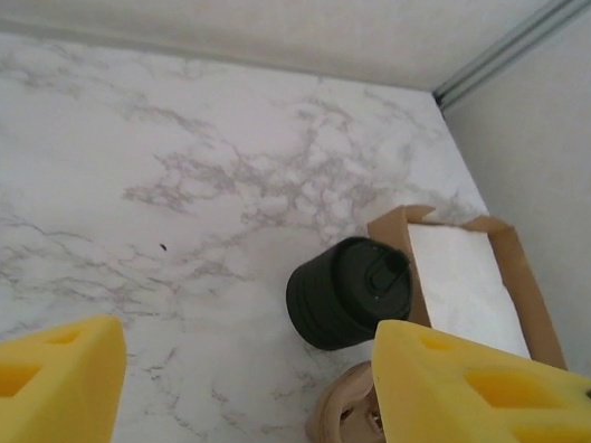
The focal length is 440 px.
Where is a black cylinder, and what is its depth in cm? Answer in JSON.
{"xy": [350, 294], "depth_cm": 35.5}
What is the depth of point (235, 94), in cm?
50.6
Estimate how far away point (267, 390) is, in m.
0.370
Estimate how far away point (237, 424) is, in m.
0.345
